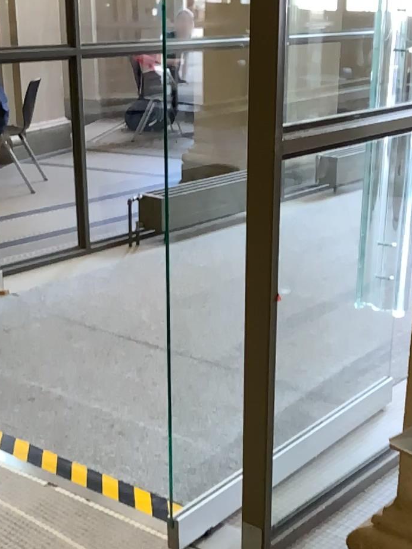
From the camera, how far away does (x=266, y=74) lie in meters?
2.22

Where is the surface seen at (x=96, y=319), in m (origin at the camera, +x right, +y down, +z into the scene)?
(-0.51, 0.21, 4.49)

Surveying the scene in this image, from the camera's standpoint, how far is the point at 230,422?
3.40m

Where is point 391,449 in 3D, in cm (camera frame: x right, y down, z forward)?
(65, 61, 328)

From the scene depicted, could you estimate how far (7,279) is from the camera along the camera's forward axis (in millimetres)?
4949

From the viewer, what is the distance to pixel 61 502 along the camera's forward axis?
115 inches

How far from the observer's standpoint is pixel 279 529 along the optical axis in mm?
2721

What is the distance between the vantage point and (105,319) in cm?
449

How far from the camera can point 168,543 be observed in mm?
2659

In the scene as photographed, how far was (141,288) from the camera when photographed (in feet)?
16.0

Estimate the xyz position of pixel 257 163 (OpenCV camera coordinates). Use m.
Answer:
(0.12, -0.26, 2.28)

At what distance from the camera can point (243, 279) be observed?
240 centimetres
